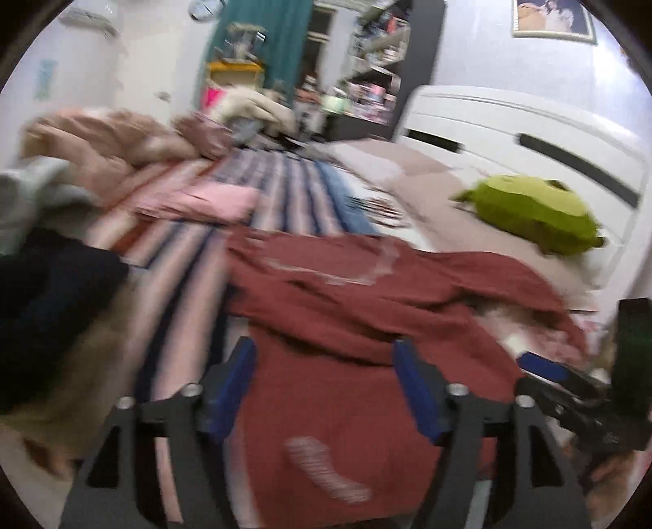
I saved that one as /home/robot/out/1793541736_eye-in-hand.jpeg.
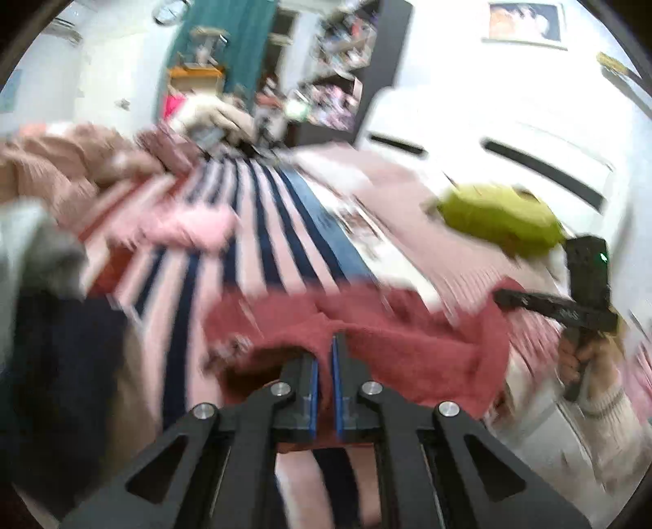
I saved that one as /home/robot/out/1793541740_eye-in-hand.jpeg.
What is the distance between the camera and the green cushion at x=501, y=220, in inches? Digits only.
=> 18.8
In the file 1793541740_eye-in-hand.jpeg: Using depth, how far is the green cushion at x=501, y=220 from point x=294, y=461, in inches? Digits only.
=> 24.3
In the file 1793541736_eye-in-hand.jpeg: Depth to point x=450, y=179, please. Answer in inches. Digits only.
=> 28.9
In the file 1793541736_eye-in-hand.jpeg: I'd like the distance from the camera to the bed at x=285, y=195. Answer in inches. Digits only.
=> 25.9
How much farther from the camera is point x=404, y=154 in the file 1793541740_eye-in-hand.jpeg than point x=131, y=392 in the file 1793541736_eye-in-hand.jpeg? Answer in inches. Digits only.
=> 37.6
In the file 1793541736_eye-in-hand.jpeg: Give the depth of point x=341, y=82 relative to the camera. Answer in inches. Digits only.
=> 90.3
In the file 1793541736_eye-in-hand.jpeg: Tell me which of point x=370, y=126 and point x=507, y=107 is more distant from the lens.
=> point x=370, y=126
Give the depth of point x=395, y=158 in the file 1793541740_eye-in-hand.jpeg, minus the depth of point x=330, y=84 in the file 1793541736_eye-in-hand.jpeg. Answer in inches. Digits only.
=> -47.1
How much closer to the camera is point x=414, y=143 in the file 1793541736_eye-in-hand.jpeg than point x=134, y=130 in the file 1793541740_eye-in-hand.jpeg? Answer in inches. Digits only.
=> 25.3
